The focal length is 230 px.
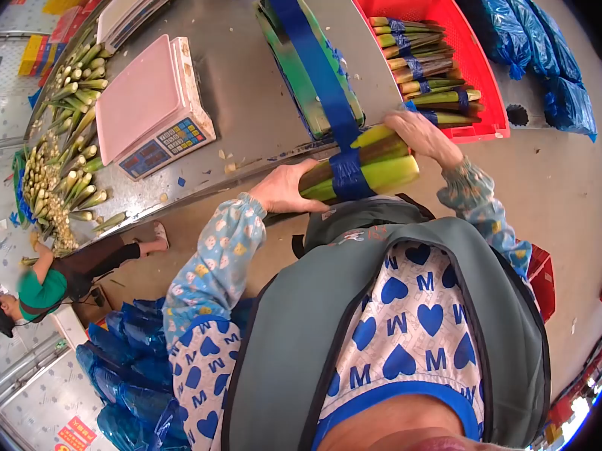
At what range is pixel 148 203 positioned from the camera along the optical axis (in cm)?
59.6

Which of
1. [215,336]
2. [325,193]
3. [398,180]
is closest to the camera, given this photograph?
[215,336]

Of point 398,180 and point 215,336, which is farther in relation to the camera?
point 398,180

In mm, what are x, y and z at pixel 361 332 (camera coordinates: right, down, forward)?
(48, 83, 162)

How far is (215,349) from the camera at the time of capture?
229 millimetres

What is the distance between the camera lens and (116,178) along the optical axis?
0.601 metres

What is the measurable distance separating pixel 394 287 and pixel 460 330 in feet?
0.246

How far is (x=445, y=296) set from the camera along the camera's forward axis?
0.536 feet

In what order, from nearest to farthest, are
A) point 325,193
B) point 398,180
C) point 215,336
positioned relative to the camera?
point 215,336 → point 398,180 → point 325,193

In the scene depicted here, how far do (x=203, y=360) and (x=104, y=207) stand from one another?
2.616 ft

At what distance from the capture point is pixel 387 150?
0.305 m

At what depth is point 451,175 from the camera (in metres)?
0.274

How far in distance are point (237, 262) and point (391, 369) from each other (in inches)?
10.33

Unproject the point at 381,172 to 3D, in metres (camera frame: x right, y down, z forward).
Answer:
(0.113, -0.073, 0.302)

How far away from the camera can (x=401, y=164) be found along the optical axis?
284 mm

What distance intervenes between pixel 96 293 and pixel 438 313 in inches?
126.98

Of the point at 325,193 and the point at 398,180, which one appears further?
the point at 325,193

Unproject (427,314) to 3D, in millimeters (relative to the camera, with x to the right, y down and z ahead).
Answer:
(104, 72, 158)

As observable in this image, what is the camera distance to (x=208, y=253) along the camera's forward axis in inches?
12.31

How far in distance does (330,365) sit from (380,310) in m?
0.062

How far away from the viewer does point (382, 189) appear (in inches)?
13.03

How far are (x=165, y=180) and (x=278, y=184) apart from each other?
41.3cm
